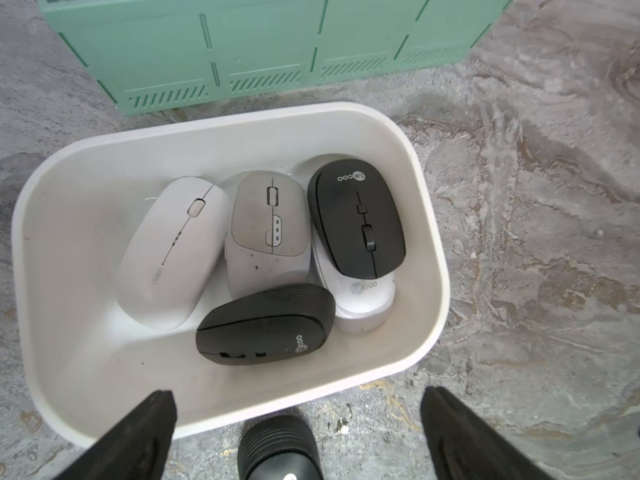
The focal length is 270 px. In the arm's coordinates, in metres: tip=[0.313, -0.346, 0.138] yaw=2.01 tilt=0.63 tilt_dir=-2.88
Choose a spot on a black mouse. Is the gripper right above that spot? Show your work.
Black mouse: pixel (354, 212)
Spot straight below the gripper: (281, 348)
Error right in the picture ≈ 0.049 m
Error up in the picture ≈ 0.084 m
Picture right, in the arm's axes = (cos(yaw), sin(yaw)) = (cos(2.01), sin(2.01)) = (-0.425, 0.905)
Picture up, in the arm's axes = (-sin(yaw), cos(yaw)) = (-0.905, -0.425)
Move = error right * picture right + error up * picture up = 0.049 * (-0.425, 0.905) + 0.084 * (-0.905, -0.425) = (-0.097, 0.009) m
New position = tip + move = (0.313, -0.346) + (-0.097, 0.009) = (0.216, -0.337) m
Distance to move = sqrt((-0.097)^2 + 0.009^2) = 0.097 m
Lined up (within 0.02 m)? 0.097 >= 0.02, so no
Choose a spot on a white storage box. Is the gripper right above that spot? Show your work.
White storage box: pixel (98, 361)
Spot straight below the gripper: (281, 348)
Error right in the picture ≈ -0.120 m
Error up in the picture ≈ -0.008 m
Picture right, in the arm's axes = (cos(yaw), sin(yaw)) = (cos(2.01), sin(2.01)) = (-0.425, 0.905)
Picture up, in the arm's axes = (-sin(yaw), cos(yaw)) = (-0.905, -0.425)
Move = error right * picture right + error up * picture up = -0.120 * (-0.425, 0.905) + (-0.008) * (-0.905, -0.425) = (0.058, -0.105) m
New position = tip + move = (0.313, -0.346) + (0.058, -0.105) = (0.371, -0.451) m
Distance to move = sqrt(0.058^2 + (-0.105)^2) = 0.120 m
Lined up (within 0.02 m)? 0.120 >= 0.02, so no
